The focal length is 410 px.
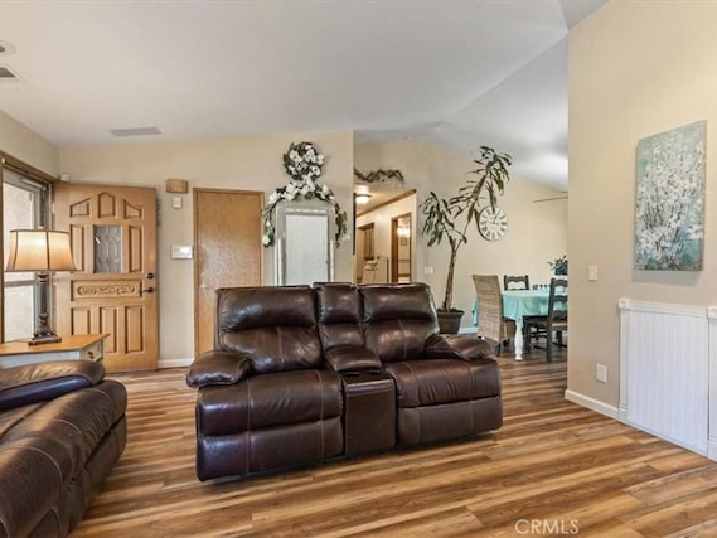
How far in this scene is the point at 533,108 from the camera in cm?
481

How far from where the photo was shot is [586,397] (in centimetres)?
324

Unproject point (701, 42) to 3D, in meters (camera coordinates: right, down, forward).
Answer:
(2.04, -1.35, 2.38)

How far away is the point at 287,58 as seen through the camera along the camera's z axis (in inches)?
123

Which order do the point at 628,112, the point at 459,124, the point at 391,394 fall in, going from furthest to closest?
the point at 459,124 > the point at 628,112 > the point at 391,394

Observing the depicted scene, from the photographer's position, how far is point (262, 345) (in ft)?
8.55

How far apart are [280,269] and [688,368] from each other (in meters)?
3.78

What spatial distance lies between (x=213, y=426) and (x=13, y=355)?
4.84 feet

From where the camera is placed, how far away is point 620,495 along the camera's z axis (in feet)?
6.51

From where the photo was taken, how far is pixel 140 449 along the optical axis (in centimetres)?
258

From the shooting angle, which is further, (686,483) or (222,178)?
(222,178)

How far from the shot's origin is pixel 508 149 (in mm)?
6164

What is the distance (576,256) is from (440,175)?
382cm

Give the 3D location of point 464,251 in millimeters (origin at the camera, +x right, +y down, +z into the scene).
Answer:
(1813, -302, 6897)

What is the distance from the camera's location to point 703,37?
7.75ft

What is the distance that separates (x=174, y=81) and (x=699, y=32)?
11.7 ft

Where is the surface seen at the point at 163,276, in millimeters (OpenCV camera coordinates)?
(-2203, 85, 4629)

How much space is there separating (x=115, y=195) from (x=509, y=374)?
457 cm

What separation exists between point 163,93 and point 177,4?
119cm

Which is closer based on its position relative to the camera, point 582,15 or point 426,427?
point 426,427

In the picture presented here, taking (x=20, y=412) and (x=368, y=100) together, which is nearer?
(x=20, y=412)

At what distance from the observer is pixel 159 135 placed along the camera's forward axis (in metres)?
4.35

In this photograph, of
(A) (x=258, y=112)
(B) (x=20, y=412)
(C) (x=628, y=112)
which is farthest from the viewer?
(A) (x=258, y=112)
